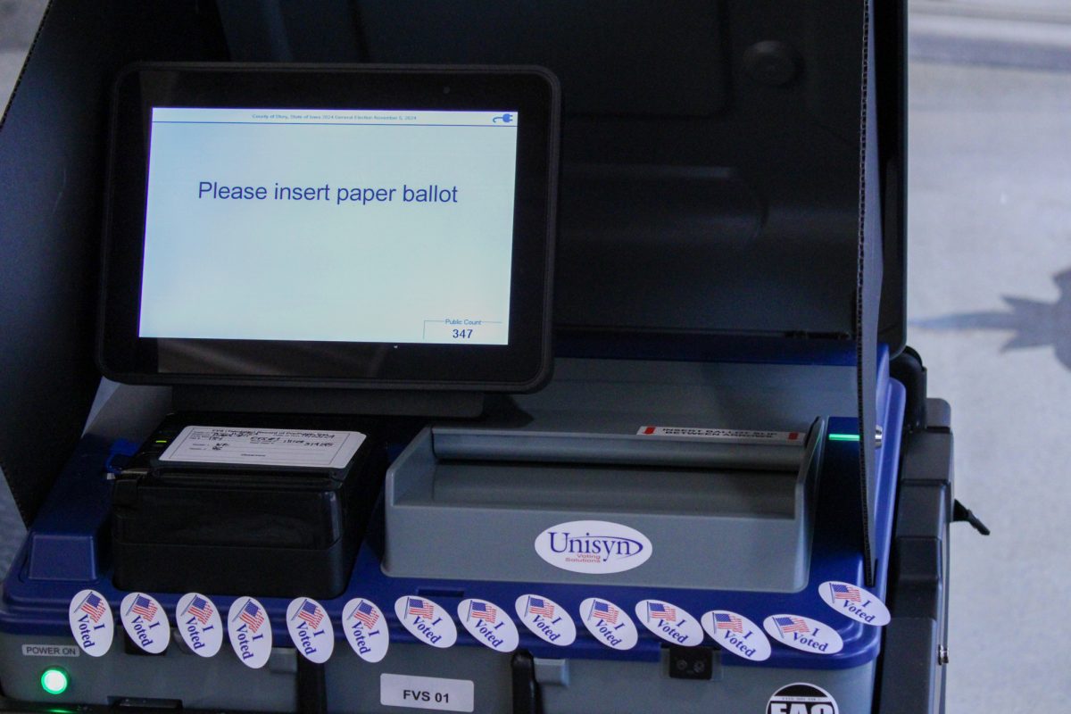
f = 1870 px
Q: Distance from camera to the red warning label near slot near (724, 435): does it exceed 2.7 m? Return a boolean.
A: False
